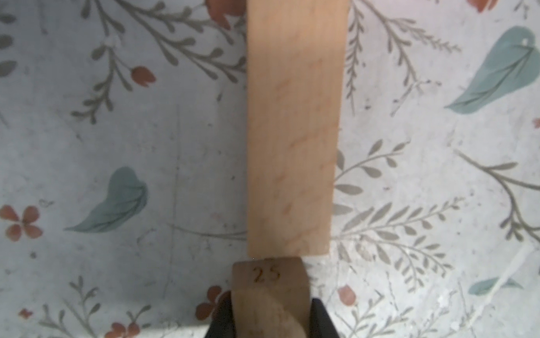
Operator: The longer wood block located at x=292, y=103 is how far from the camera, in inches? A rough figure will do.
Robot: Close to 3 inches.
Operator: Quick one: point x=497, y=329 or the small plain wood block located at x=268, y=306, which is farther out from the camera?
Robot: It would be point x=497, y=329.
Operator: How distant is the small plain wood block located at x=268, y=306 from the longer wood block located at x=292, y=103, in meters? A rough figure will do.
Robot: It comes to 0.05 meters.
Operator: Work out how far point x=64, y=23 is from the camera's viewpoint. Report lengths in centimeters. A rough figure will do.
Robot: Depth: 7 centimeters.
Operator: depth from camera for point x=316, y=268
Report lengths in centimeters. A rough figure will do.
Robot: Close to 10 centimeters.
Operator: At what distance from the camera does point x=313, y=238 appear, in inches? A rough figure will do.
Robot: Depth: 3 inches.
